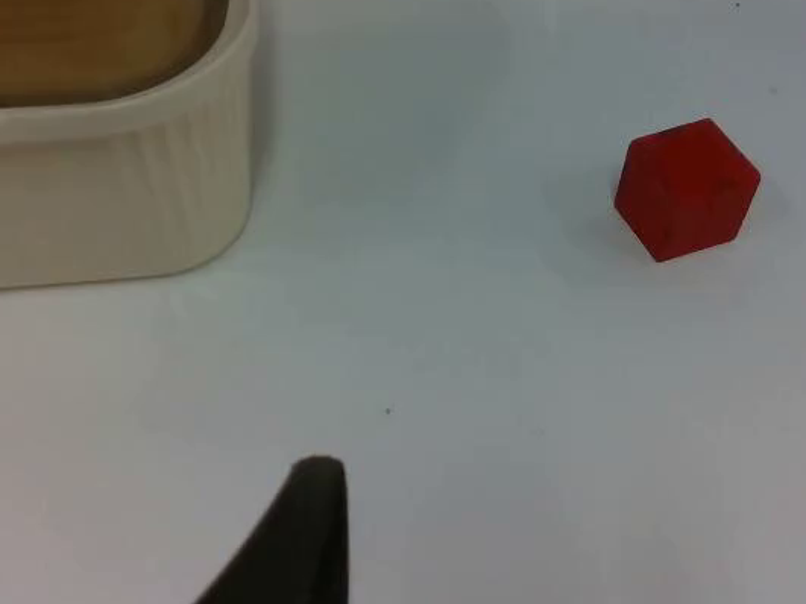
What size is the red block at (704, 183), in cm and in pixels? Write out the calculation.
Physical size: about 7.8 cm
Opposite edges: (617, 209), (757, 168)
Apparent size = sqrt((757 - 617)^2 + (209 - 168)^2) = 146 px
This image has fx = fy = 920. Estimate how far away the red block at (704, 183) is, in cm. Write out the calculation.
Distance = focal length * physical size / apparent size = 920 * 7.8 / 146 = 49.2 cm
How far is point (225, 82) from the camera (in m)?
0.420
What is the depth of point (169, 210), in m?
0.463
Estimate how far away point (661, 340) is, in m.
0.476
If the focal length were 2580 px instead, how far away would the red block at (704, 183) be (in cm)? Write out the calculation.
Distance = focal length * physical size / apparent size = 2580 * 7.8 / 146 = 137.8 cm
